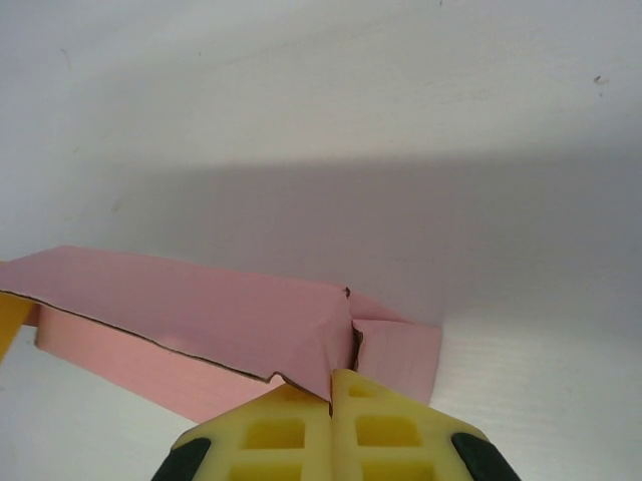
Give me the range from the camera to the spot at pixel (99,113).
About 36.9 cm.

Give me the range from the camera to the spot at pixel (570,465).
About 15.1 cm.

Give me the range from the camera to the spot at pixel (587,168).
About 16.6 cm.

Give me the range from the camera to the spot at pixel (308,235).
About 22.9 cm.

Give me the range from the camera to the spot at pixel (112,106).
About 36.0 cm.

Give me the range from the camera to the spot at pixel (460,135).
About 19.6 cm.

